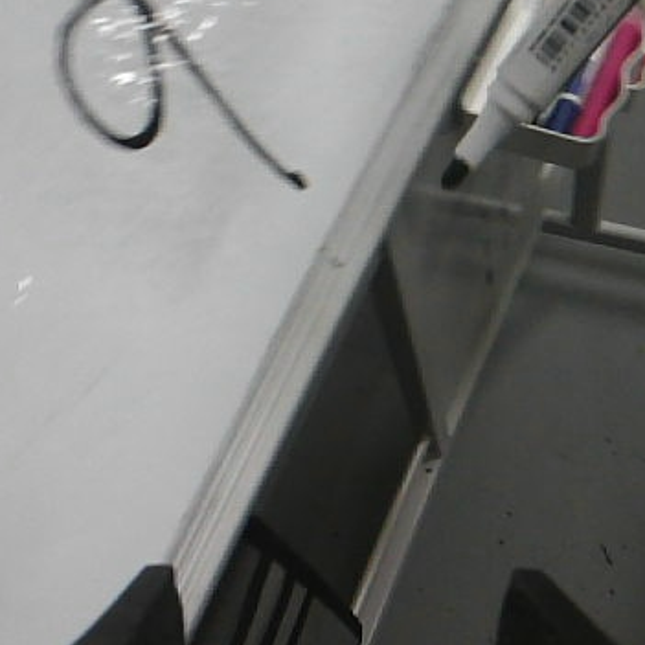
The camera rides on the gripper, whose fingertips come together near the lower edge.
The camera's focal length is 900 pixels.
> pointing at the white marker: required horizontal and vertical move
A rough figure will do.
4 centimetres right / 6 centimetres up
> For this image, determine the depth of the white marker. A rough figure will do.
20 centimetres
